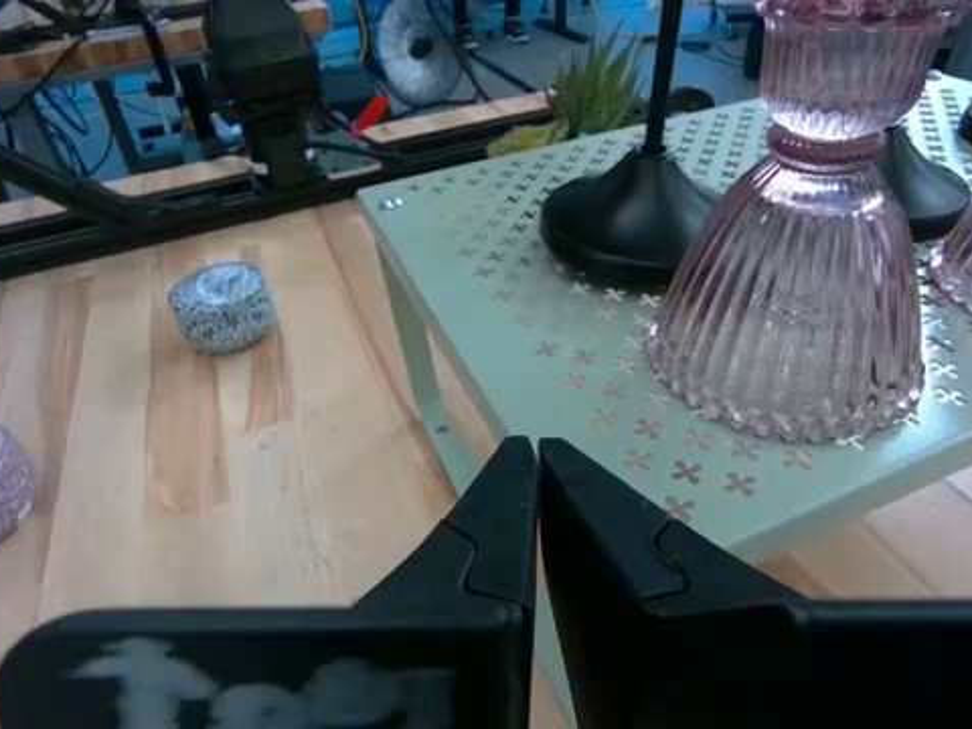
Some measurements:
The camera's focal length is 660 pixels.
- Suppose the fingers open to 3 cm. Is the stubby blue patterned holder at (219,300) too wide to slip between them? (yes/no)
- Yes.
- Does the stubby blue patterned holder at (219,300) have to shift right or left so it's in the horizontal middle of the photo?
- Right.
